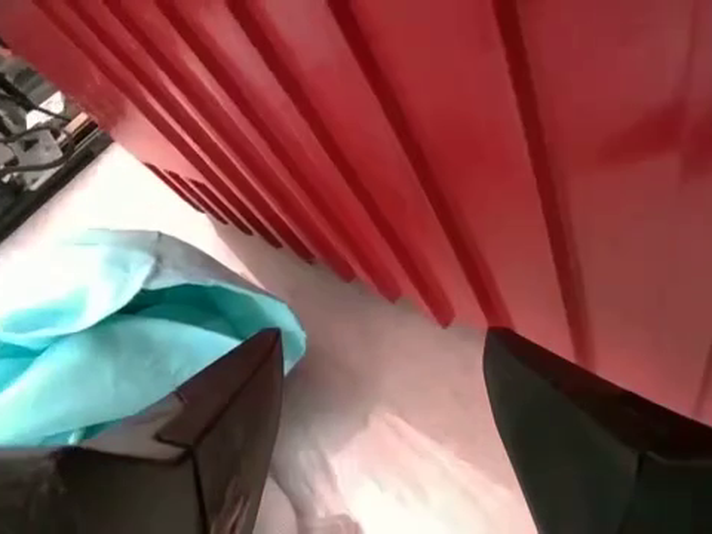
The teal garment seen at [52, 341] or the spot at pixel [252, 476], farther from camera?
the teal garment seen at [52, 341]

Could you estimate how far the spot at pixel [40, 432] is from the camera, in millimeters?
around 162 millimeters

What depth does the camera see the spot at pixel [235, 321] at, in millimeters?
around 223 millimeters

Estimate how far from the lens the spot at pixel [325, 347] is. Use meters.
around 0.269 meters

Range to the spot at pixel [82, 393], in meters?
around 0.175 meters

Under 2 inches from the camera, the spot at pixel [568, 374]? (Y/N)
N

